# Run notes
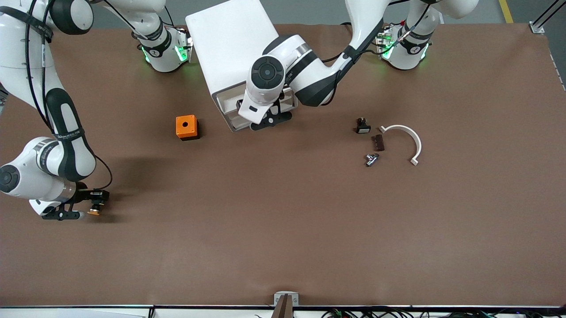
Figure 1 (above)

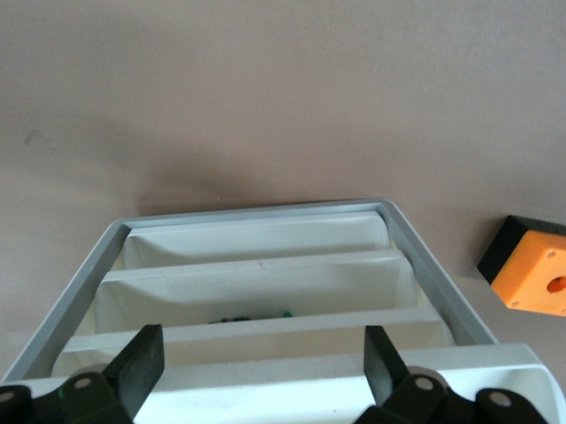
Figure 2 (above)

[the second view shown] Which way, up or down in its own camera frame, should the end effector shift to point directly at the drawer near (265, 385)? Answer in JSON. {"answer": "down"}
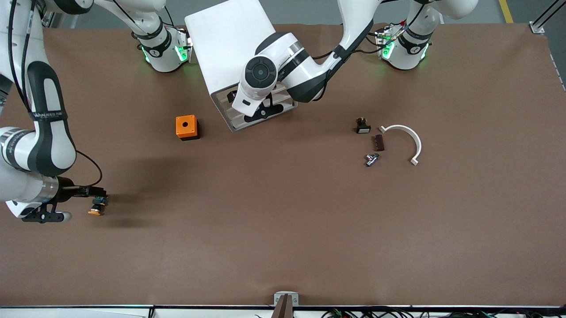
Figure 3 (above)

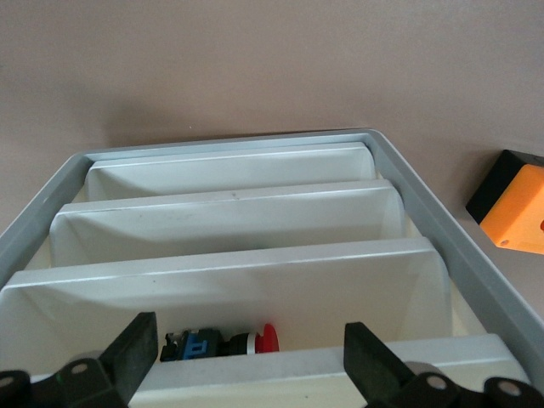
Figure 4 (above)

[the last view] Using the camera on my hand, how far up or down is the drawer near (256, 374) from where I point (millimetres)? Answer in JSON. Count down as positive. {"down_mm": 9}
